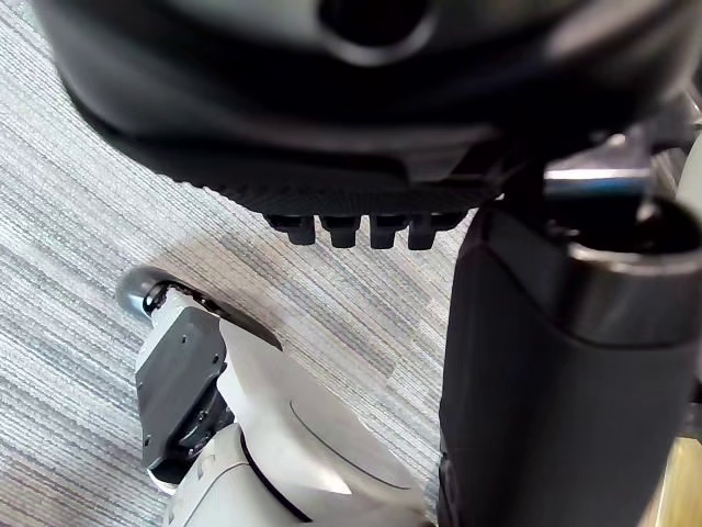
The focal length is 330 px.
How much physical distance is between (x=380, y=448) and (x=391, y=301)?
392 mm

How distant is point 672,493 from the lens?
0.835 ft

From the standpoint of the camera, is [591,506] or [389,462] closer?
[591,506]

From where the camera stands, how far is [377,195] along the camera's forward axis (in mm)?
63

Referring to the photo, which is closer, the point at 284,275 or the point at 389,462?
the point at 389,462

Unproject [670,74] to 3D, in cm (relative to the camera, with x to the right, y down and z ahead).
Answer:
(3.9, -2.6, 4.0)

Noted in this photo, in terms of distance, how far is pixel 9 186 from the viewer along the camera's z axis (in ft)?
1.18

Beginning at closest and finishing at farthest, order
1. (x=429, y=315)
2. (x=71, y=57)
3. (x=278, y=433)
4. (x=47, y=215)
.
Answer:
(x=71, y=57) → (x=278, y=433) → (x=47, y=215) → (x=429, y=315)

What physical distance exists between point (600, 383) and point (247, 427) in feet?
0.35

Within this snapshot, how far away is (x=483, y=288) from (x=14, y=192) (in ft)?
1.73

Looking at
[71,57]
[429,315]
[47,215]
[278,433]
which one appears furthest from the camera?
[429,315]

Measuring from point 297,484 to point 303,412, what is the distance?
0.03 m

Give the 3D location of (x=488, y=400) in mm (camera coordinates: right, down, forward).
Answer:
(21, 20, 56)

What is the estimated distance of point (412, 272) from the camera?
0.55 metres

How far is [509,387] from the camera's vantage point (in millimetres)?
52

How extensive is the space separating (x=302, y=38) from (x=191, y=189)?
1.467 ft

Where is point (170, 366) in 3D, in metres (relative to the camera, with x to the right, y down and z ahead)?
(-0.142, 0.061, 0.238)

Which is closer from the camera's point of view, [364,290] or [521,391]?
[521,391]

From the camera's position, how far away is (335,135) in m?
0.05

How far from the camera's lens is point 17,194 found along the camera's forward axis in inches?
14.23

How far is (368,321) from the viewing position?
1.651ft

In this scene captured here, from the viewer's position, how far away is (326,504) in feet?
0.30

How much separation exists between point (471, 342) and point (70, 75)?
0.07 meters
